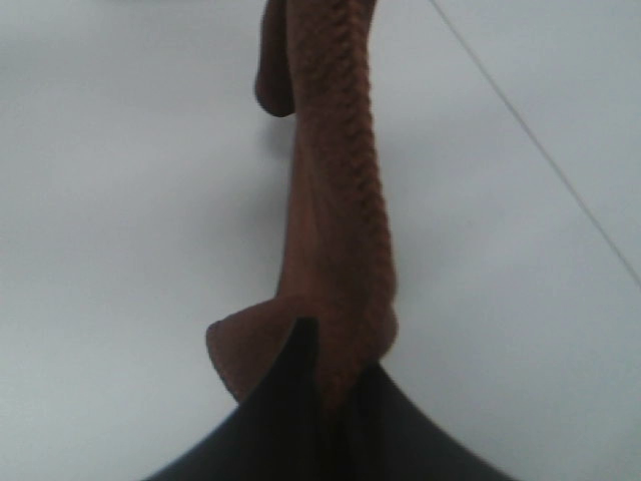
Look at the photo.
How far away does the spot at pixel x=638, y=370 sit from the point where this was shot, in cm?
36.8
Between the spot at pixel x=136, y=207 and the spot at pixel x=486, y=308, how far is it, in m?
0.255
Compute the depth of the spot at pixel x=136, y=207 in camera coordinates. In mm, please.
342
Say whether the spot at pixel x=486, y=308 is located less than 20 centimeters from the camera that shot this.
no
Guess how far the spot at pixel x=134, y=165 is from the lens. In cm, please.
35.7
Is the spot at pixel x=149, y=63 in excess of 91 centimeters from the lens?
no
